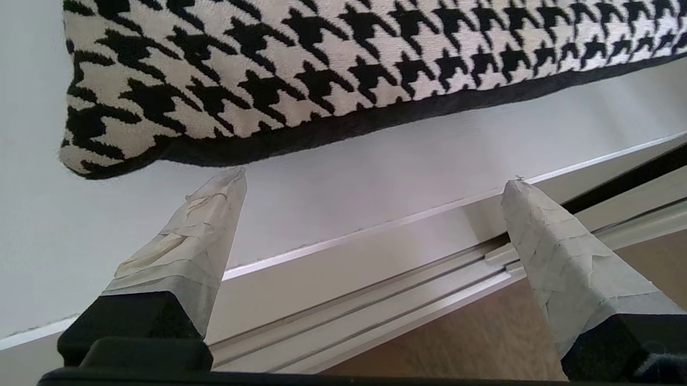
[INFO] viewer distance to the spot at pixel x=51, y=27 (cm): 19
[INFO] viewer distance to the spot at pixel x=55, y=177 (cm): 17
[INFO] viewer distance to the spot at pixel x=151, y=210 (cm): 18
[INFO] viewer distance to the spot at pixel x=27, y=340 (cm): 15
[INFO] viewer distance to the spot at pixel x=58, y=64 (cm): 19
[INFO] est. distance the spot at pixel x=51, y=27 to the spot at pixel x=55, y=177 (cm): 9
